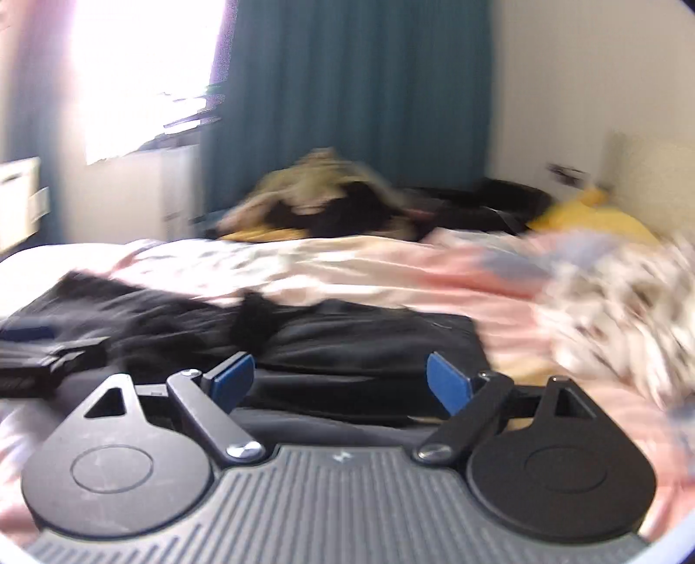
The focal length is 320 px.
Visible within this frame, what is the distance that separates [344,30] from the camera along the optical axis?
1.315 m

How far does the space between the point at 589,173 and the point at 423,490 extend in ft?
5.104

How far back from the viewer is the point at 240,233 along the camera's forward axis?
1271mm

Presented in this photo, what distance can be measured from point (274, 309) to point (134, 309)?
200mm

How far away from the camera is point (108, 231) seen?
1530 millimetres

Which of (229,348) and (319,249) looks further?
(319,249)

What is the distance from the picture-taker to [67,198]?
139.0 cm

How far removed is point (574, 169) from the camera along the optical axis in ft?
3.727

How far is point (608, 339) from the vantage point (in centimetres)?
29.3

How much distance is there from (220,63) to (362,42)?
0.735 meters

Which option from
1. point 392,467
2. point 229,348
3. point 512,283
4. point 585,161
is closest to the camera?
point 392,467

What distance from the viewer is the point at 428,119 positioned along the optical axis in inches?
63.40

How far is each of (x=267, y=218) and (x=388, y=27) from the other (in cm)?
122.9

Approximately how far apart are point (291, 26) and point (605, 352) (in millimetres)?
1775

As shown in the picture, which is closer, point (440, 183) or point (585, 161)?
point (585, 161)

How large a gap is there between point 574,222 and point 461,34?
1484 millimetres

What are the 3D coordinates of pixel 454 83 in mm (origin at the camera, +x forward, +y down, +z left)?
(1543, -1137, -651)

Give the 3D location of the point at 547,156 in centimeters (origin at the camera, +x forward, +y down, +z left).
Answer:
(131.0, -62.3, -104.0)

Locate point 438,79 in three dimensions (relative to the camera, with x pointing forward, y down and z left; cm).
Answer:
(151.9, -113.7, -55.1)

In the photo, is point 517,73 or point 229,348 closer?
point 229,348

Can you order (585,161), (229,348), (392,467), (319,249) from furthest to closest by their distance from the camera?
1. (585,161)
2. (319,249)
3. (229,348)
4. (392,467)

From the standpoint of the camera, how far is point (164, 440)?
5.4 centimetres

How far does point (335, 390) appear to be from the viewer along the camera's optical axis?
240mm
